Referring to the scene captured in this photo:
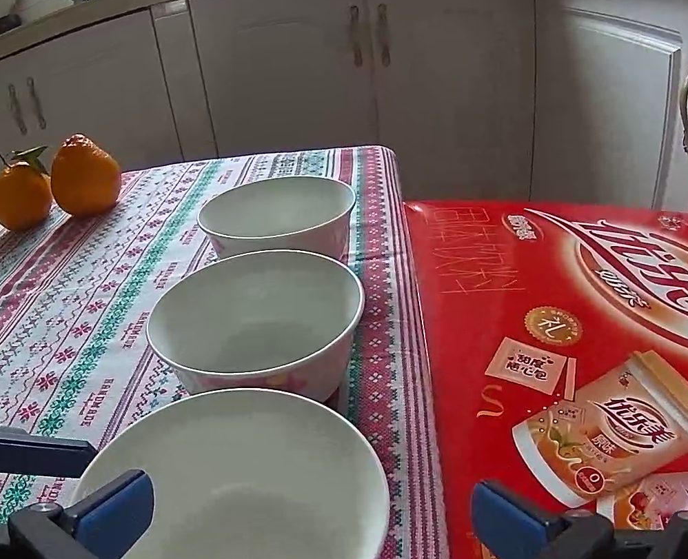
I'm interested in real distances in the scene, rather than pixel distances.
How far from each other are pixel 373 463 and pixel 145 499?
0.07 m

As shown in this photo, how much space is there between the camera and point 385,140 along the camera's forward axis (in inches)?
46.26

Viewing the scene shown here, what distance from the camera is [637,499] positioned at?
20.7 cm

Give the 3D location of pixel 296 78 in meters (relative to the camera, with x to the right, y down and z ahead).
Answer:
(-0.099, -0.453, 1.090)

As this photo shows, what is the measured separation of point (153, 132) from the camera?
3.716ft

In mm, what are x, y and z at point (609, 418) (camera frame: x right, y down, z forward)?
(149, 72, 251)

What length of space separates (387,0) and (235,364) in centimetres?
98.4

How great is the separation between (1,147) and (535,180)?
1.36 meters

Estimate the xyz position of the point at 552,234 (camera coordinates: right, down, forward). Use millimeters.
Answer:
(180, -43, 420)

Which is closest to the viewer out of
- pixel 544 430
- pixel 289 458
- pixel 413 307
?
pixel 289 458

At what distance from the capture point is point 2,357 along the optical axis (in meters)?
0.32

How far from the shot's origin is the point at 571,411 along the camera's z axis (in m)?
0.26

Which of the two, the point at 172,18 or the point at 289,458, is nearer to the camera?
the point at 289,458

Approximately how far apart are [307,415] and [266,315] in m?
0.13

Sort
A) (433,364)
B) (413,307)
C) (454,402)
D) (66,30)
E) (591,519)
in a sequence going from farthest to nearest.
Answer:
(66,30) > (413,307) > (433,364) > (454,402) > (591,519)

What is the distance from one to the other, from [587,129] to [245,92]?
0.72m

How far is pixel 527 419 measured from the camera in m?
0.26

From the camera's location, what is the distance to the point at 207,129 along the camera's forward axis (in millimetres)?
1142

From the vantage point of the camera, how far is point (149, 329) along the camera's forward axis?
0.24 m

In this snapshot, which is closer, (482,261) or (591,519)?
(591,519)

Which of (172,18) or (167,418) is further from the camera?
(172,18)

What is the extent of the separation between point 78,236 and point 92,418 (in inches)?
11.29

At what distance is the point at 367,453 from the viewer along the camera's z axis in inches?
6.19
